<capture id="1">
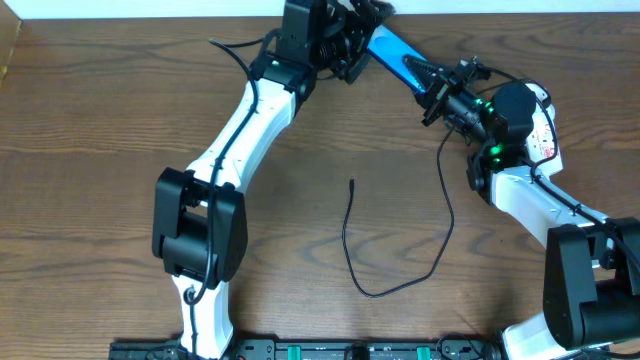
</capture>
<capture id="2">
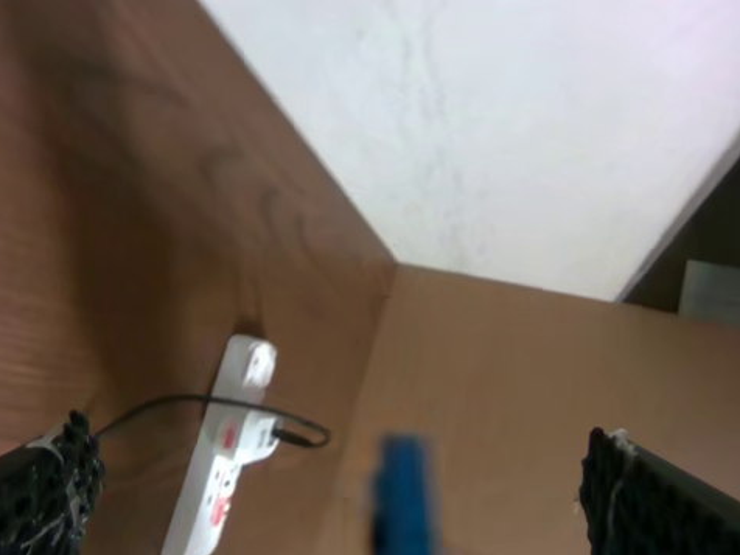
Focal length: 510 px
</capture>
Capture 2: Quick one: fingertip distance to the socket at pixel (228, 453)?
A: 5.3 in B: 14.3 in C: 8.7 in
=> B
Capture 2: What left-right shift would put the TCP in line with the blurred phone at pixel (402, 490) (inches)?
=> 0.4 in right.
